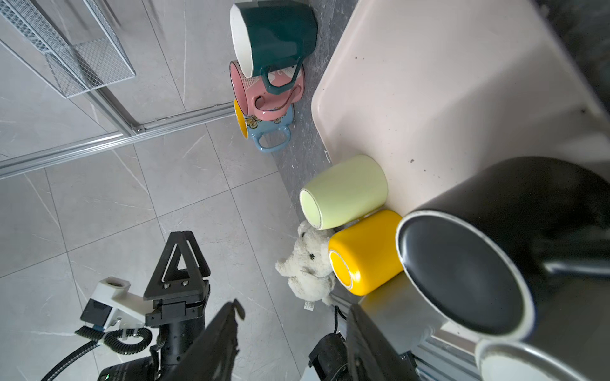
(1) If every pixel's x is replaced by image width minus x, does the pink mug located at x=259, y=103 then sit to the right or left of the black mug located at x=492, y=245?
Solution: Right
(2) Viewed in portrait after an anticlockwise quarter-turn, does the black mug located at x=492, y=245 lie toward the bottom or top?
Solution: Top
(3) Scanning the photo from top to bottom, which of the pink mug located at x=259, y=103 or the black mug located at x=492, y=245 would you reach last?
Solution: The black mug
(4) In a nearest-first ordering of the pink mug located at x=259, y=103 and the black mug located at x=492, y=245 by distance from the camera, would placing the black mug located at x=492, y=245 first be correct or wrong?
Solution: Correct
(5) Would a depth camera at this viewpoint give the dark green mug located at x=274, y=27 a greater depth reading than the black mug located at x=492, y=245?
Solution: Yes
